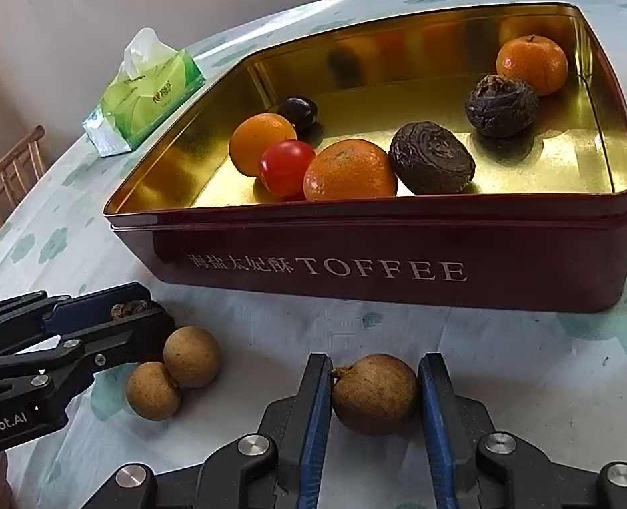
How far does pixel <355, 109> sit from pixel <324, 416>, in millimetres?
212mm
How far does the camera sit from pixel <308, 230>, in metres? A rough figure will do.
0.13m
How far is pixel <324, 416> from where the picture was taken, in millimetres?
101mm
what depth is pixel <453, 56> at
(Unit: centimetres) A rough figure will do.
23cm
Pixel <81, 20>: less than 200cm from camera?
yes
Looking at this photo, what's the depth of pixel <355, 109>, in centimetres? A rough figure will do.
26cm
